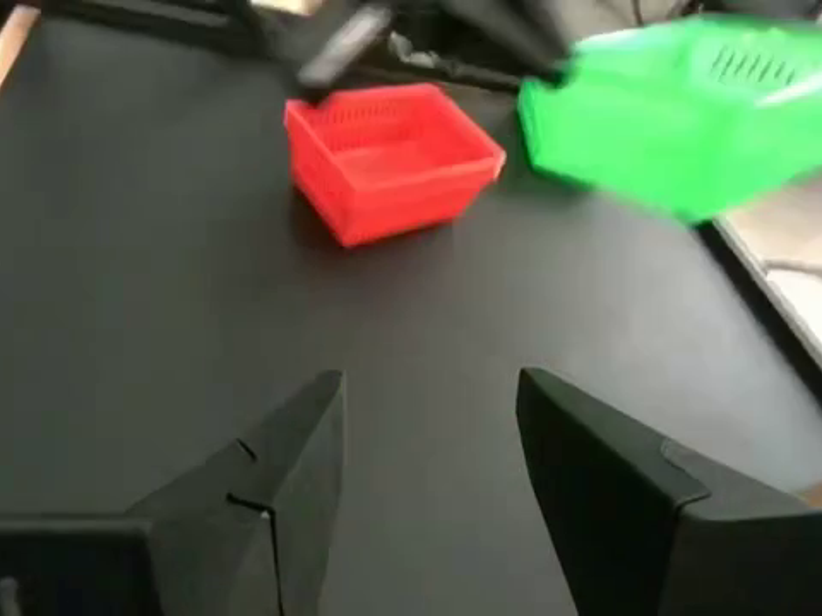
(1) How does the arm need to move the fingertips, in the gripper frame, to reach the red basket at (394,159)? Spell it out.
Solution: left by thirteen millimetres, up by two millimetres, forward by four hundred thirty-eight millimetres
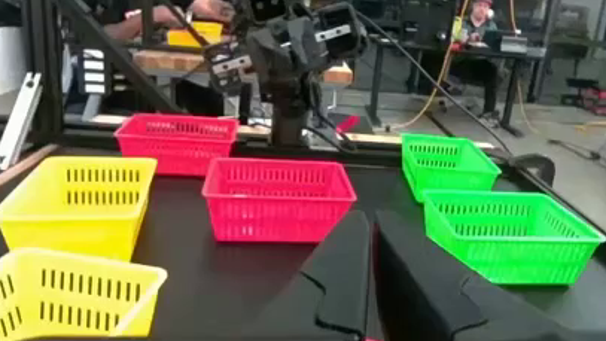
(2) How does the arm need to move the fingertips, in the gripper frame, to reach the green basket at (526,241)? Spell it out.
Solution: right by one hundred sixty millimetres, down by one hundred sixty-eight millimetres, forward by two hundred eighty-six millimetres
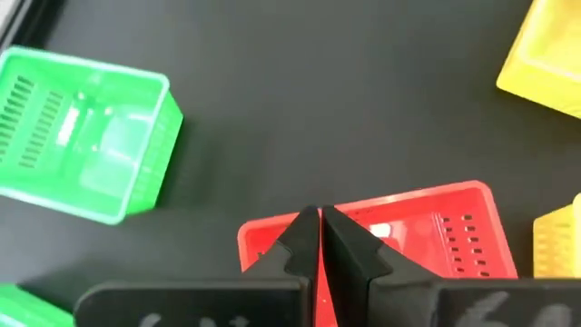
(3) How does the arm need to move the fingertips, in the gripper frame, to reach the red basket at (437,222)? Spell it out.
Solution: right by ninety-seven millimetres, down by fifty-nine millimetres, forward by ninety-five millimetres
